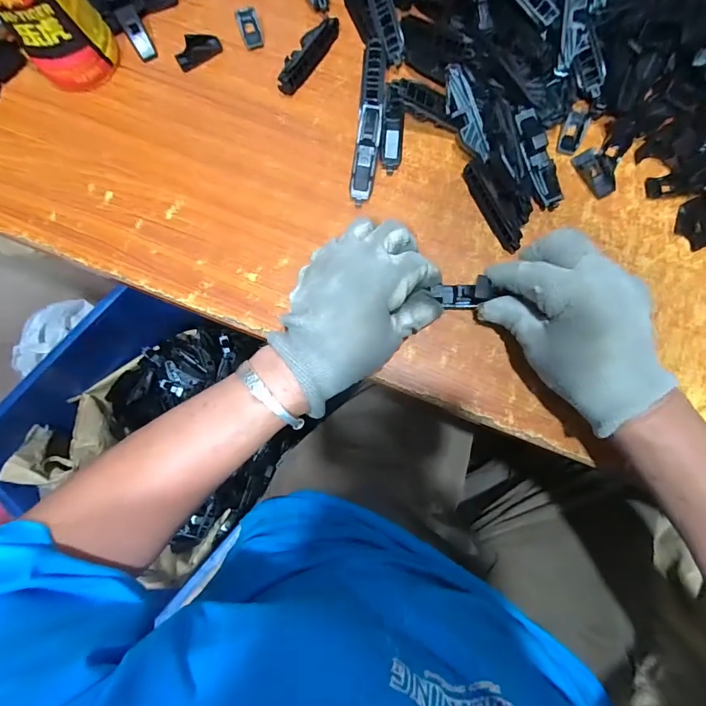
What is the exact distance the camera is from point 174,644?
196 millimetres

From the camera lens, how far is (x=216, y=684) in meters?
0.189

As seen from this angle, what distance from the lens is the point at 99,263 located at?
1.089 ft

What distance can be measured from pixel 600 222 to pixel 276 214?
0.272 m

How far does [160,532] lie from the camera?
0.258 metres

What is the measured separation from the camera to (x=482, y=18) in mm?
328

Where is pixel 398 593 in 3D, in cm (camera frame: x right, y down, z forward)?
(3.5, 18.5, 30.6)

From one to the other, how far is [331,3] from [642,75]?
277 mm

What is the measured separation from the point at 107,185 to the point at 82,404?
0.518 meters

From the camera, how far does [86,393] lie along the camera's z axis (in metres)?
0.734

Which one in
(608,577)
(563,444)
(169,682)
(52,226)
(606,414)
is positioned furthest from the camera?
(608,577)

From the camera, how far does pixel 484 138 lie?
1.045ft

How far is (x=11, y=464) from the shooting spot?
1.791ft

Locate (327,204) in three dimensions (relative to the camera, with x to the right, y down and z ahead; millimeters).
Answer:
(-22, -128, 341)

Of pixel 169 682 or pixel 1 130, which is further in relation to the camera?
pixel 1 130

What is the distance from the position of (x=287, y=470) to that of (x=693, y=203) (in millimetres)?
440

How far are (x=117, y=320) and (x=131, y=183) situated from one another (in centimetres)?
43.5

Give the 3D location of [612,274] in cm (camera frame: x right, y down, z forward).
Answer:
(15.7, -4.8, 24.0)

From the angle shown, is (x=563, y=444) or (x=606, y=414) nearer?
(x=606, y=414)

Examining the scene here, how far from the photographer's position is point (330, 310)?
25.9cm

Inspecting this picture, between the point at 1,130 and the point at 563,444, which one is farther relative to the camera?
the point at 1,130

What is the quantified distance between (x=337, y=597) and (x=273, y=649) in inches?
2.96

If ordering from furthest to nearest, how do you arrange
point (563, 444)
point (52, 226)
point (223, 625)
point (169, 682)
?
point (52, 226)
point (563, 444)
point (223, 625)
point (169, 682)
